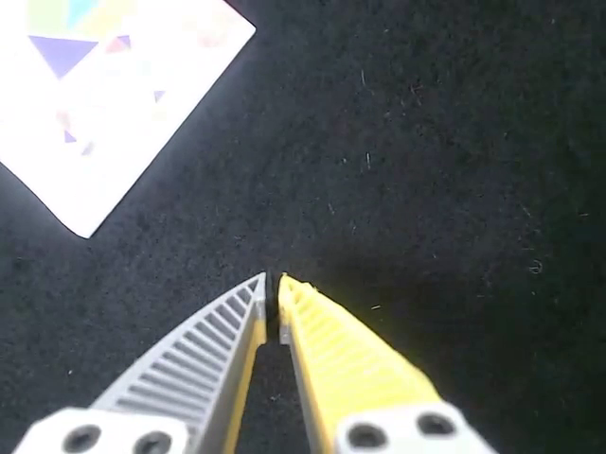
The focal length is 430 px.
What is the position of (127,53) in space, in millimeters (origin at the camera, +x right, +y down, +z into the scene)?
(-61, -62, 159)

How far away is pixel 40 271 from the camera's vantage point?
0.543ft

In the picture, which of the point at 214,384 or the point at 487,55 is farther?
the point at 487,55

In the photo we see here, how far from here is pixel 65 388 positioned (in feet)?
0.54

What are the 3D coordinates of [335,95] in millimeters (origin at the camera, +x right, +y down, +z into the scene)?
(15, -45, 152)

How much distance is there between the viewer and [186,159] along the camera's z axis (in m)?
0.16

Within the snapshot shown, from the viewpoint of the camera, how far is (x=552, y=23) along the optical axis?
0.14m

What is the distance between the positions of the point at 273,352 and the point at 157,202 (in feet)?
0.23

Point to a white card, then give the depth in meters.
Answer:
(124, 85), 0.159 meters

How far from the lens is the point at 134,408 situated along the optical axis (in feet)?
0.27

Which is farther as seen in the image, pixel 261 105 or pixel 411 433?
pixel 261 105

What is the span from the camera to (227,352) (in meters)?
0.10

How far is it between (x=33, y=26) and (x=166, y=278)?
107mm

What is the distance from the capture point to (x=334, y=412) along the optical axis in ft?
0.27

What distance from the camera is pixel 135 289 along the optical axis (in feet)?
0.53

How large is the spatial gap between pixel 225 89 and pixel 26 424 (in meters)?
0.15

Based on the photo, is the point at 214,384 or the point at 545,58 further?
the point at 545,58
